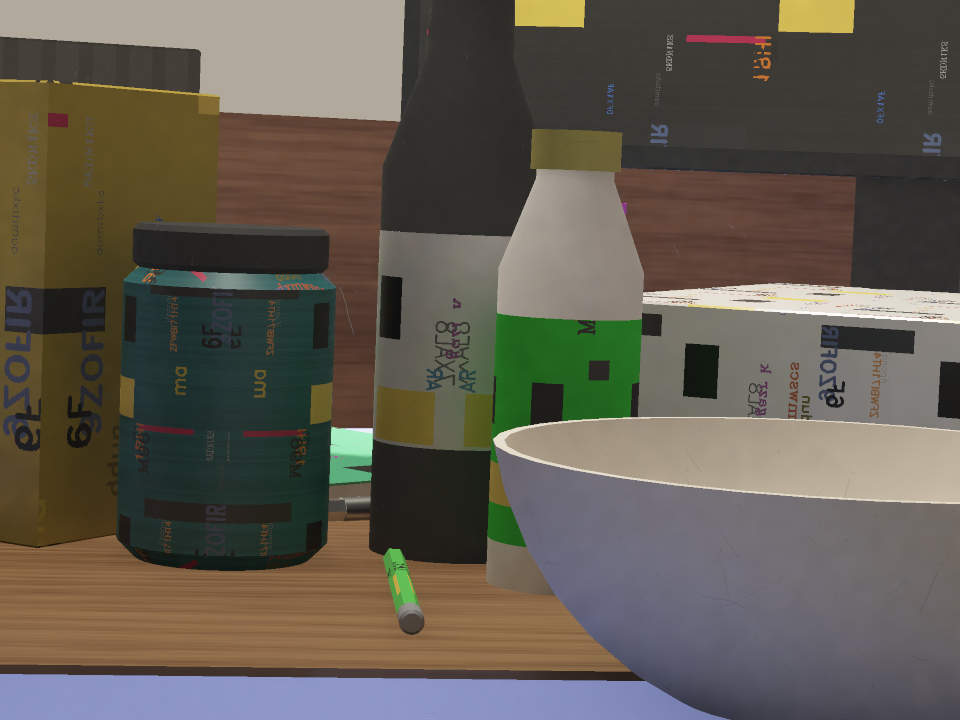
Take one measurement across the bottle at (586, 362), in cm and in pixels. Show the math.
Physical size ≈ 4.7 cm
Endpoints: (495, 359), (639, 365)
Size in pixels = sqrt((639 - 495)^2 + (365 - 359)^2) = 144 px
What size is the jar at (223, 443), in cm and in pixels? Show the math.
Physical size ≈ 11.6 cm
Endpoints: (219, 570), (231, 224)
Size in pixels = sqrt((231 - 219)^2 + (570 - 224)^2) = 346 px
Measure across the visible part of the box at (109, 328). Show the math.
Physical size ≈ 16.2 cm
Endpoints: (109, 535), (110, 86)
Size in pixels = sqrt((110 - 109)^2 + (535 - 86)^2) = 449 px
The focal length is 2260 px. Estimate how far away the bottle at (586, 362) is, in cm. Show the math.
Distance = focal length * physical size / size in pixels = 2260 * 4.7 / 144 = 73.8 cm
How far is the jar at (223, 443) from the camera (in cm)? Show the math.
Distance = focal length * physical size / size in pixels = 2260 * 11.6 / 346 = 75.8 cm
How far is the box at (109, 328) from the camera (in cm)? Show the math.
Distance = focal length * physical size / size in pixels = 2260 * 16.2 / 449 = 81.5 cm
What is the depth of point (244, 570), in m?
0.759
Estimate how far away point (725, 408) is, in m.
0.830
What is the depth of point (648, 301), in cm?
84.3
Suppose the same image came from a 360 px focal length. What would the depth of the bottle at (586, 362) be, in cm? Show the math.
Distance = focal length * physical size / size in pixels = 360 * 4.7 / 144 = 11.8 cm
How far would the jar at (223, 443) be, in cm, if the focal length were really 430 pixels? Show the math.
Distance = focal length * physical size / size in pixels = 430 * 11.6 / 346 = 14.4 cm
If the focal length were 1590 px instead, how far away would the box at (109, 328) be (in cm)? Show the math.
Distance = focal length * physical size / size in pixels = 1590 * 16.2 / 449 = 57.4 cm
